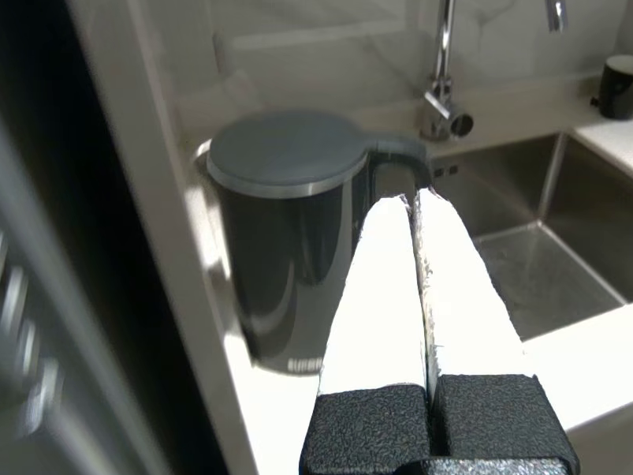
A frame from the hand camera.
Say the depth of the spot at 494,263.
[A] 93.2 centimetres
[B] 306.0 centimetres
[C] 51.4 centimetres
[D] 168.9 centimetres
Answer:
A
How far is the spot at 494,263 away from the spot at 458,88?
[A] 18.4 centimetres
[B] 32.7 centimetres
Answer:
B
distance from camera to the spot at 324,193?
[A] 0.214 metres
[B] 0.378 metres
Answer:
B
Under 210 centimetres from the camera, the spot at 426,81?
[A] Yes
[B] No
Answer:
A
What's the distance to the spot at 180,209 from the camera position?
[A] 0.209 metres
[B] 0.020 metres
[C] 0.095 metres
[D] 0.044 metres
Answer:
A
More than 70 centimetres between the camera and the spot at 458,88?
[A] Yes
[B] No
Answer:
A
